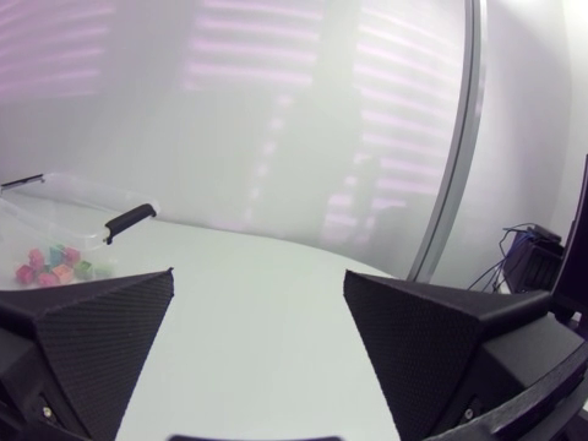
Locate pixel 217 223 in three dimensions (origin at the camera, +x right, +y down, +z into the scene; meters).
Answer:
(-0.224, 0.010, 0.797)

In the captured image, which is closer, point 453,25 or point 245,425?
point 245,425

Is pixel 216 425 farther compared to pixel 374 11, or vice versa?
pixel 374 11

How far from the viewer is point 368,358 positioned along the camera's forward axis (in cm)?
31.4

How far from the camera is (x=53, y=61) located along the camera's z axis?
0.559m

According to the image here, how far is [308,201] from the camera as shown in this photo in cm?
81.6

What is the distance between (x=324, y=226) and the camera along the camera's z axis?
2.767 feet

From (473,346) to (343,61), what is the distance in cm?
83.9

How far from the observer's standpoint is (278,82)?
2.336ft

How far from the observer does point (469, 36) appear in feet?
1.656

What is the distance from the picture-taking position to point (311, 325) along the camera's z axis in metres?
0.381

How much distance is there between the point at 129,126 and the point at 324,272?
671 mm

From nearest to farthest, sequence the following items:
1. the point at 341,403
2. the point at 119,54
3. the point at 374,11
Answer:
the point at 341,403
the point at 119,54
the point at 374,11

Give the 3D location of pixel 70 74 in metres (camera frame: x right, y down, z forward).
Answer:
(-0.712, -0.474, 0.590)

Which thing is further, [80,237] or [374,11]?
[374,11]

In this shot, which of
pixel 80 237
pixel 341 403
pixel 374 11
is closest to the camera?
pixel 341 403

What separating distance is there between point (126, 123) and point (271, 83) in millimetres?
441

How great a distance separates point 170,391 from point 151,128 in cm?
70.2

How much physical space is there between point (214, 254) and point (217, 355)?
0.320m

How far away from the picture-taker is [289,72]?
2.322ft

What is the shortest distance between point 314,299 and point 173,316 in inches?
8.89

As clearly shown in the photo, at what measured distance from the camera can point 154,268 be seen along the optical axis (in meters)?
0.496

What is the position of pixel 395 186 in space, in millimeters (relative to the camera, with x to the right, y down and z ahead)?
(323, -103, 842)
